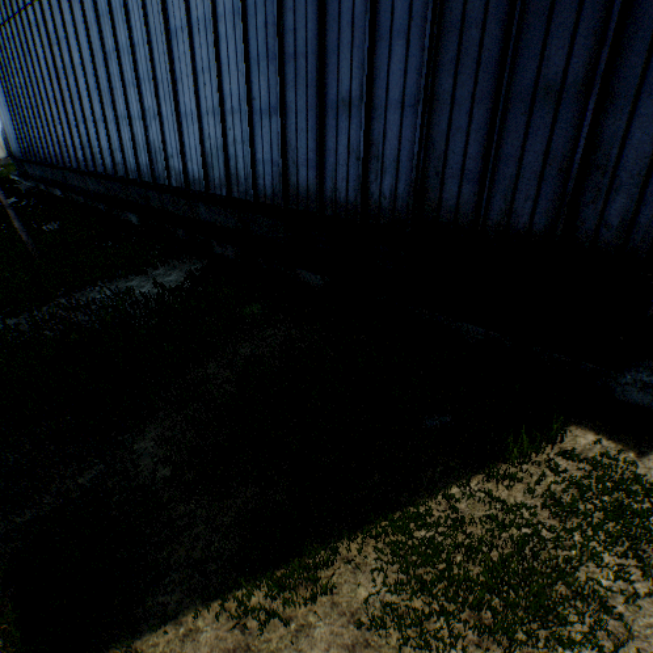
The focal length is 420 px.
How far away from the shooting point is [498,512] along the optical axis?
18.5 ft

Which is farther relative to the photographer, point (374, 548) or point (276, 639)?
point (374, 548)

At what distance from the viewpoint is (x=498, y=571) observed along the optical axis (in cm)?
491

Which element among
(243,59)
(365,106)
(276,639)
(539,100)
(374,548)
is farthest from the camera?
(243,59)

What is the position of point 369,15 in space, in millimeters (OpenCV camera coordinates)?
(821, -5844, 8399)

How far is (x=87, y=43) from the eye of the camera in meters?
19.0

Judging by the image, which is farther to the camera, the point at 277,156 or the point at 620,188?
the point at 277,156

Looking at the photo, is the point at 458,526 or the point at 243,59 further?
the point at 243,59

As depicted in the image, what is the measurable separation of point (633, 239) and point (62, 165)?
30.3m

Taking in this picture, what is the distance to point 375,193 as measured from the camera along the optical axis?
31.0 ft

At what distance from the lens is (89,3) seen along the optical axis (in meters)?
17.7

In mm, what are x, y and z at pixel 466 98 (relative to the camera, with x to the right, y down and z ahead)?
(2417, -3878, 7510)

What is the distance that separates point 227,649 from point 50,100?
1181 inches

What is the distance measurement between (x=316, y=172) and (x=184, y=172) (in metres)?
7.16

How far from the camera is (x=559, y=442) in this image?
21.0 feet

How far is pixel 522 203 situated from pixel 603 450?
4.17 m

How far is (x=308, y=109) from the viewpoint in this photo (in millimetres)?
10335

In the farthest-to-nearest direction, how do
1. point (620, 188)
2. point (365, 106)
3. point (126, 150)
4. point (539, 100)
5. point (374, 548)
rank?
point (126, 150) > point (365, 106) > point (539, 100) > point (620, 188) > point (374, 548)

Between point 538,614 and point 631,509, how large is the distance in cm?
204

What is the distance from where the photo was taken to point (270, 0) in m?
10.4

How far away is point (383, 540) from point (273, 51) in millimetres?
11070

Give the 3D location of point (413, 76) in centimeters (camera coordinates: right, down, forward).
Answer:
(163, -459, 814)

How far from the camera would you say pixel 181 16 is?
13.2 meters
